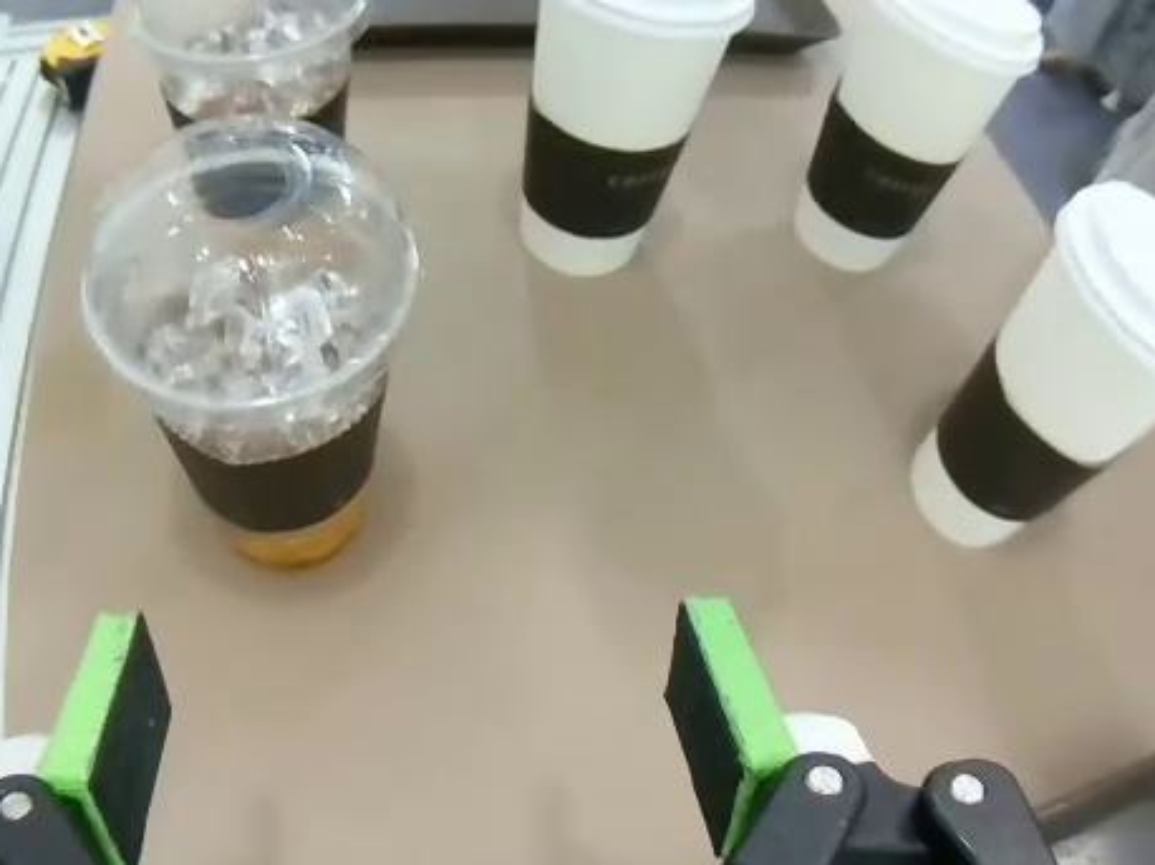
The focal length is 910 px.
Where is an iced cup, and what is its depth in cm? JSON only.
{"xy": [250, 321], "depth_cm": 21.1}
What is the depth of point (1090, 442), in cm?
29.6
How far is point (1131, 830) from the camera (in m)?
0.295
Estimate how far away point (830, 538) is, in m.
0.376
